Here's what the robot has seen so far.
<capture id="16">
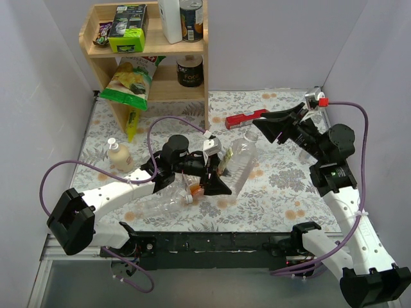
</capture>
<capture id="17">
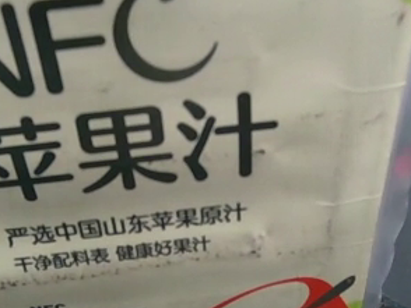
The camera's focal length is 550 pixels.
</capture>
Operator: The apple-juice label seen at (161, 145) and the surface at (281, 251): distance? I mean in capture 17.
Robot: 22 mm
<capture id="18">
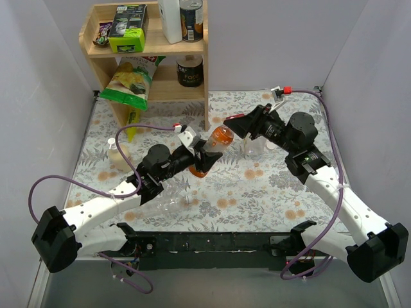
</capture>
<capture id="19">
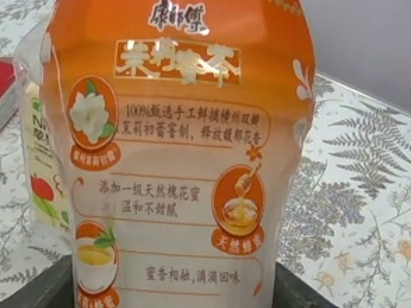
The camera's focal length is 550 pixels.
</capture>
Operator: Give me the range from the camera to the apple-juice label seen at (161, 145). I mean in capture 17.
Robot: 57 mm
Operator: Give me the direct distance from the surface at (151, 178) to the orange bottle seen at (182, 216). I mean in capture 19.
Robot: 9 mm
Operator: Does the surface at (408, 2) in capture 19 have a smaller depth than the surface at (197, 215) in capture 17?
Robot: No
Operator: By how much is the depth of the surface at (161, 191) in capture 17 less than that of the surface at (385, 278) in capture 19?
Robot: 424 mm
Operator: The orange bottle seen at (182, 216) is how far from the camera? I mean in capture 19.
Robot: 104 mm
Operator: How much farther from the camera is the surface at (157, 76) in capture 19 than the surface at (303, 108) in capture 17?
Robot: 40 mm
